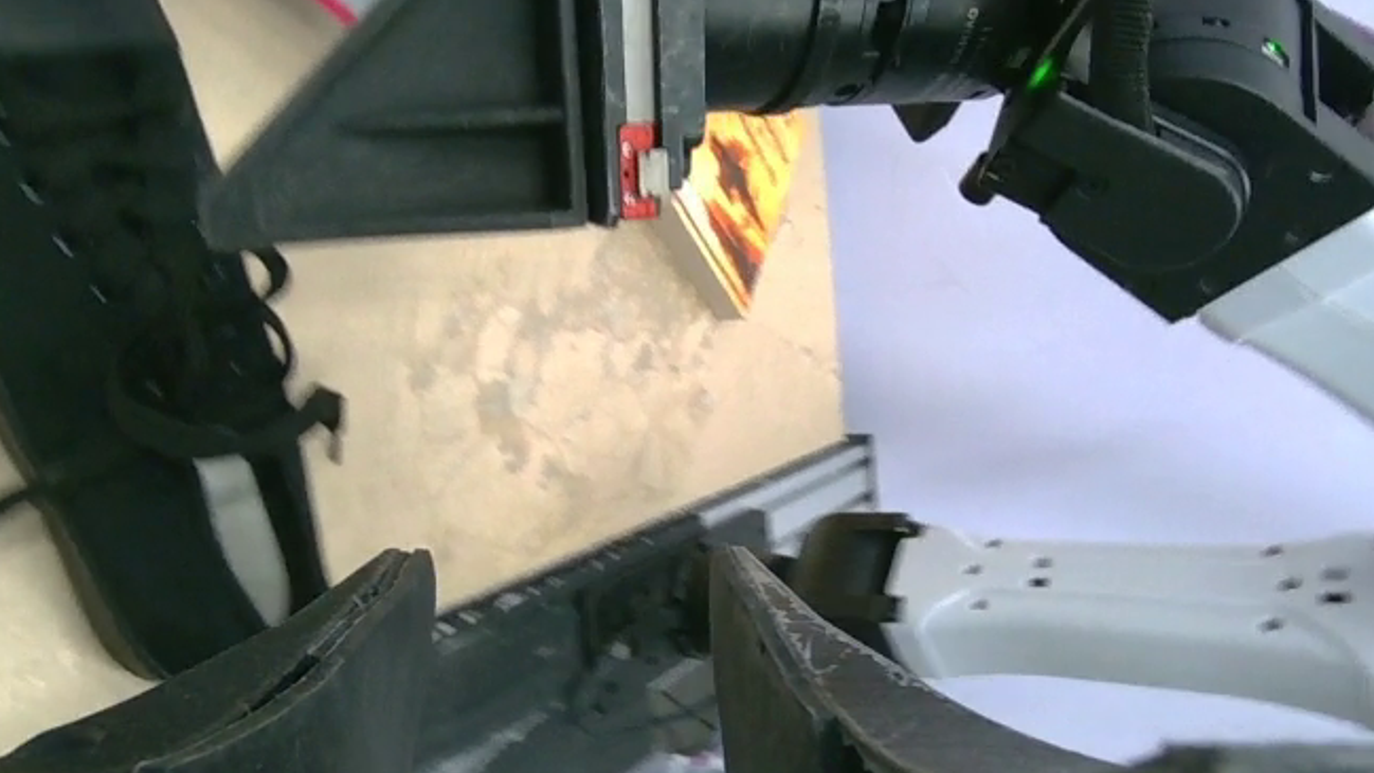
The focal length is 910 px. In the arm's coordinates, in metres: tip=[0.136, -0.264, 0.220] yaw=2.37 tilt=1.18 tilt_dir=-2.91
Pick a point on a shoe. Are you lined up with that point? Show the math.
Shoe: at (32, 164)
Going straight down, the gripper lands at: (80, 524)
Gap right in the image ≈ -0.021 m
Gap up in the image ≈ 0.096 m
Image right, in the arm's axes = (cos(yaw), sin(yaw)) = (cos(2.37), sin(2.37)) = (-0.717, 0.697)
Image up, in the arm's axes = (-sin(yaw), cos(yaw)) = (-0.697, -0.717)
Move = gap right × image right + gap up × image up = -0.021 × (-0.717, 0.697) + 0.096 × (-0.697, -0.717) = (-0.052, -0.083) m
Goal = tip + move = (0.136, -0.264) + (-0.052, -0.083) = (0.084, -0.347) m
Length of the move = √((-0.052)² + (-0.083)²) = 0.098 m
Lined up (within 0.02 m)? 0.098 ≥ 0.02, so no
